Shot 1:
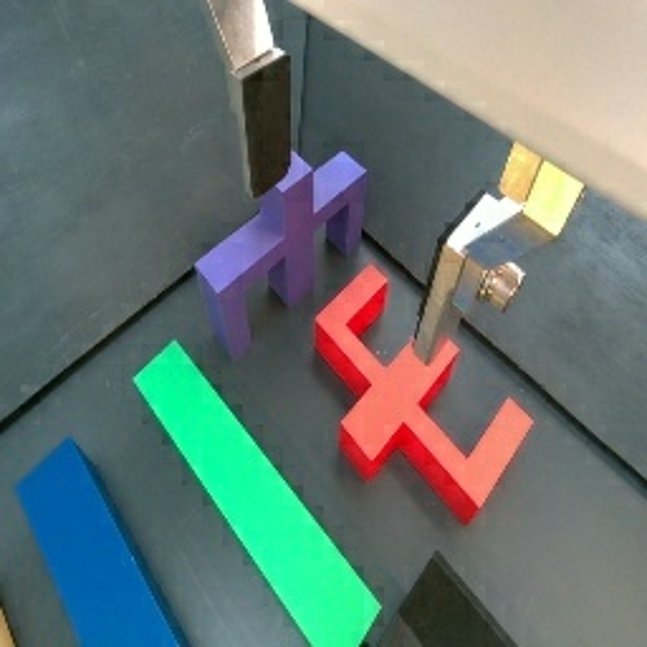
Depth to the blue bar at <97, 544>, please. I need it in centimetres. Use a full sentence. From the lens, the blue bar at <97, 544> is about 23.1 centimetres away.
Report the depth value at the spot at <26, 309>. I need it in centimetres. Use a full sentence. The z-distance from the camera to the spot at <26, 309> is 30.4 centimetres.
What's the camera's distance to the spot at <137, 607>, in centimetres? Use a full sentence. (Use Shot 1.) From the look of it, the spot at <137, 607> is 21.6 centimetres from the camera.
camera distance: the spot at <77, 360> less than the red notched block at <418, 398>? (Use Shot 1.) no
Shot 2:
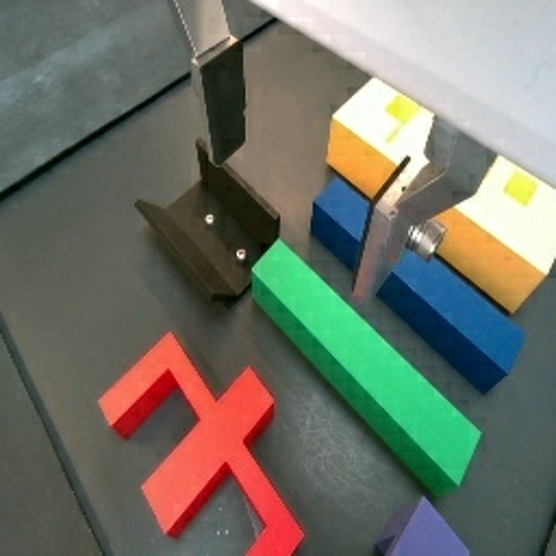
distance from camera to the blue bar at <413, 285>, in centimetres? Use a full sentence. Looking through the camera, the blue bar at <413, 285> is about 29.6 centimetres away.
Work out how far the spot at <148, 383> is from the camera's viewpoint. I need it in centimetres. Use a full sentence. Along the camera's viewing axis, the spot at <148, 383> is 26.3 centimetres out.
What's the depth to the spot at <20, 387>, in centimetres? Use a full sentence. The camera is separated from the spot at <20, 387> by 27.9 centimetres.
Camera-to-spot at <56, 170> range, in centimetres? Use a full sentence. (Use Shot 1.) In camera coordinates, the spot at <56, 170> has a depth of 30.8 centimetres.
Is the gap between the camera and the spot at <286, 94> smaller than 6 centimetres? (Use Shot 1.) no
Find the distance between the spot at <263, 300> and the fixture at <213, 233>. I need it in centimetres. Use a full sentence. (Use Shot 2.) The real-world distance between the spot at <263, 300> and the fixture at <213, 233> is approximately 8.7 centimetres.
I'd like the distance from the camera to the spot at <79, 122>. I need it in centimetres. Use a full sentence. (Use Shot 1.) The image puts the spot at <79, 122> at a depth of 31.4 centimetres.
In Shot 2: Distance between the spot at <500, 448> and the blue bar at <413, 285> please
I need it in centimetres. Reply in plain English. Straight-line distance, the spot at <500, 448> to the blue bar at <413, 285>: 11.9 centimetres.
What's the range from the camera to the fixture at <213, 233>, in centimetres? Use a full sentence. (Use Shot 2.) The fixture at <213, 233> appears at a camera distance of 35.9 centimetres.
